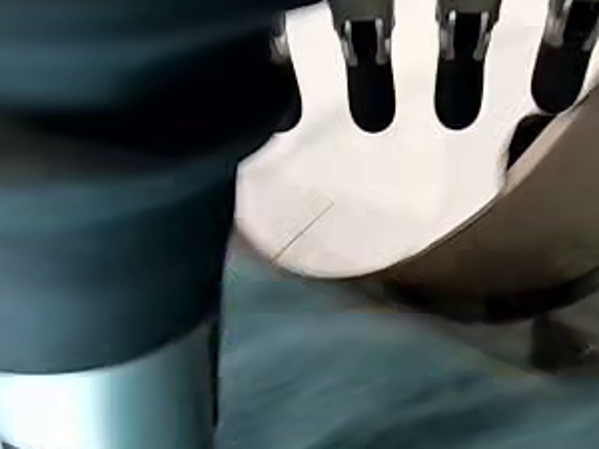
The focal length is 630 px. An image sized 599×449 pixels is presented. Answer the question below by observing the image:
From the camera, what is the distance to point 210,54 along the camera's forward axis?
6.2cm

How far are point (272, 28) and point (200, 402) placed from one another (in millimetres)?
50

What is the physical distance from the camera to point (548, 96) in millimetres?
163

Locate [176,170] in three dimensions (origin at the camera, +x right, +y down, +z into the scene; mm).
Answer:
(-12, -5, 63)

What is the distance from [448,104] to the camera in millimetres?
165

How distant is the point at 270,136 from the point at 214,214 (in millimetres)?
11

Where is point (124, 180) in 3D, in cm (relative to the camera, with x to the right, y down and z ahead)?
(-1.7, -0.4, 6.2)

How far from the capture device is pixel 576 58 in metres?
0.15

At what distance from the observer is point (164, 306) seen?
0.07m

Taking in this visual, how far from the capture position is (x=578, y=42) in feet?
0.50

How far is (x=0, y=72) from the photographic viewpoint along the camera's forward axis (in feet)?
0.18

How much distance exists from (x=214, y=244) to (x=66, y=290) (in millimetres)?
17

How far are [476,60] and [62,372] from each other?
129 millimetres

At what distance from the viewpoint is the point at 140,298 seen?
71mm

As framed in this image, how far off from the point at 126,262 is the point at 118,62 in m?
0.02

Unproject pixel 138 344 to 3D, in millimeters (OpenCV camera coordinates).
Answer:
(-19, 14, 76)

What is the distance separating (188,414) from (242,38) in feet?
0.16

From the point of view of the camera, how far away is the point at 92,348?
0.241ft
